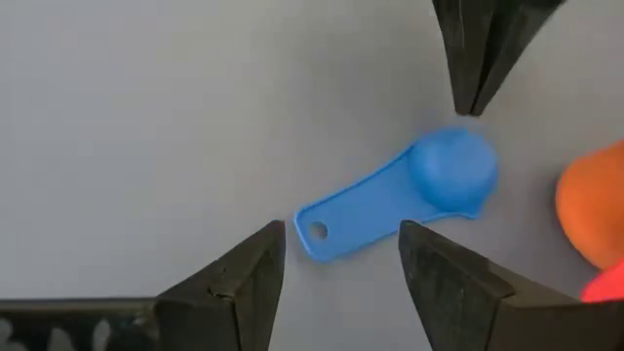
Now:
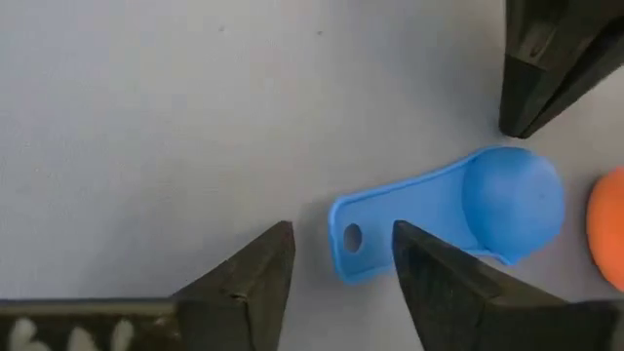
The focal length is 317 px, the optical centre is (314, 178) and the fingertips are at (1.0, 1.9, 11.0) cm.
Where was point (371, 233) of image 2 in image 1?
[336, 224]
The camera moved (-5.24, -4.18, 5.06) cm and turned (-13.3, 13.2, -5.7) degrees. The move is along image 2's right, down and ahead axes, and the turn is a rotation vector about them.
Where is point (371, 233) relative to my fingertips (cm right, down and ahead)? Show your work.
Same point in image 1: (336, 224)
Lens distortion: small
With the camera's turn undone = (336, 224) rotated by (13.3, -13.2, 5.7) degrees = (261, 148)
Parallax in x = 261 − 371 = -110 px
Pixels from centre = 261 − 314 = -53 px
Depth = (focal length × move right − pixels from centre × move ahead) / parallax = (317 × (-5.24) − (-53) × 5.06) / (-110) = (-1661.08 − (-268.18)) / (-110) = -1392.9 / (-110) = 12.7 cm
Right of the camera = (x − centre x) × depth / focal length = (371 − 314) × 12.7 / 317 = 2.3 cm
Down from the camera = (y − centre y) × depth / focal length = (233 − 178) × 12.7 / 317 = 2.2 cm
Offset = (right, down, depth) − fingertips = (2.3, 2.2, 12.7) − (1.0, 1.9, 11.0) = (1.3, 0.3, 1.7) cm
Would closing now pinch that exact spot? maybe
